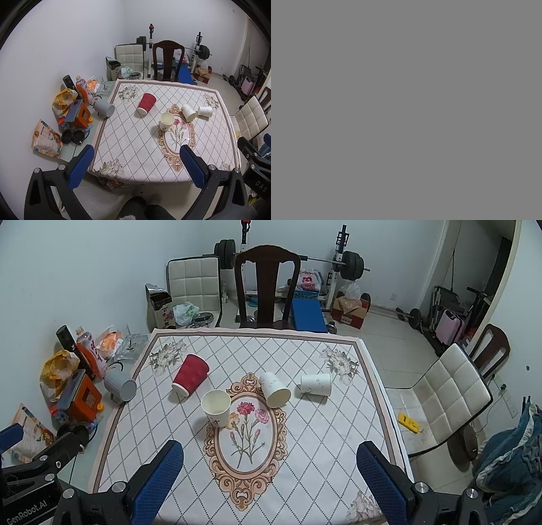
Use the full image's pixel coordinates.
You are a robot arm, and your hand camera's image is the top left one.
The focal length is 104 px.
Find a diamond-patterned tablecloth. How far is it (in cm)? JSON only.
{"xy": [135, 144], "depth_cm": 49.2}
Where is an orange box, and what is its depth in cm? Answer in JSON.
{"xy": [80, 115], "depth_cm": 49.3}
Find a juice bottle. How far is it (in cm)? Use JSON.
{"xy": [83, 89], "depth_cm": 56.6}
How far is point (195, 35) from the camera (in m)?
1.456
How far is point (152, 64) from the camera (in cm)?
222.3
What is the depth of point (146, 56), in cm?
210.5
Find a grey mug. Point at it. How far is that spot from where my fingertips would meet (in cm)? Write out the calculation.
Where the fingertips would meet: at (135, 141), depth ≈ 13.1 cm
Grey mug: at (103, 108), depth ≈ 54.7 cm
Ahead = object depth − fingertip depth = 54.7 − 13.1 = 41.6 cm
Right of the fingertips ≈ -17.5 cm
Down from the fingertips ≈ -6.8 cm
Total distance = √(ahead² + right² + down²) = √(41.6² + (-17.5)² + (-6.8)²) = 45.6 cm
